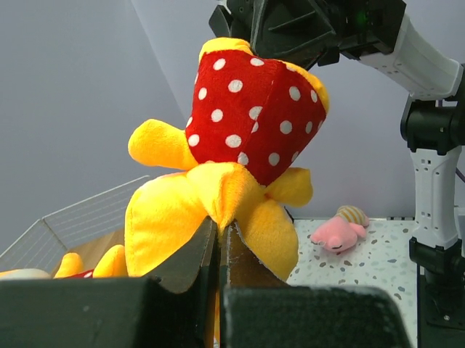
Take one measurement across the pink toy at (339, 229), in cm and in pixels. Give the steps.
Actual span ≈ 9.3 cm
Edges: (330, 219), (353, 245)
Span in the image = √((353 - 330)² + (245 - 219)²) = 35 px
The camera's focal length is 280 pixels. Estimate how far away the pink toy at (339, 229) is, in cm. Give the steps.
Distance from the camera = focal length × actual span / span in the image = 280 × 9.3 / 35 = 74.4 cm
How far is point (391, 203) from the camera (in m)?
0.877
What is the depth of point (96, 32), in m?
0.796
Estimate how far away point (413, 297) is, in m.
0.621
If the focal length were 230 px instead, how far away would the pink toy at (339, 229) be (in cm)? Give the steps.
Distance from the camera = focal length × actual span / span in the image = 230 × 9.3 / 35 = 61.1 cm
